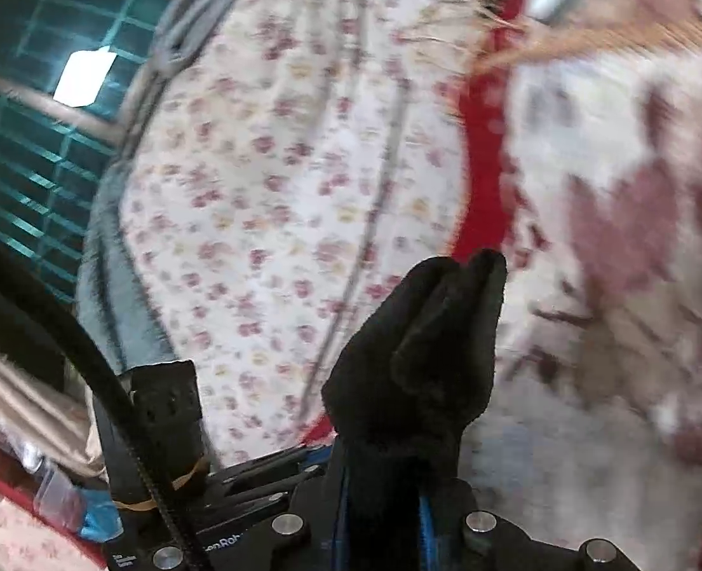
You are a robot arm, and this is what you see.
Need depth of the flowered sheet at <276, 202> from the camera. The flowered sheet at <276, 202> sits about 583mm away.
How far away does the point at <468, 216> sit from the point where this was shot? Looks like 422mm.
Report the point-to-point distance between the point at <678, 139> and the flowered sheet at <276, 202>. Looks like 544mm.
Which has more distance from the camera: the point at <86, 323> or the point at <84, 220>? Probably the point at <84, 220>.
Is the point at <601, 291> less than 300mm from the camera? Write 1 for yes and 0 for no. 1
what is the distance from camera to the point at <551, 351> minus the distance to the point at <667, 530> The point at <551, 351> is 128mm farther back.
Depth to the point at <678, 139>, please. 92mm from the camera.
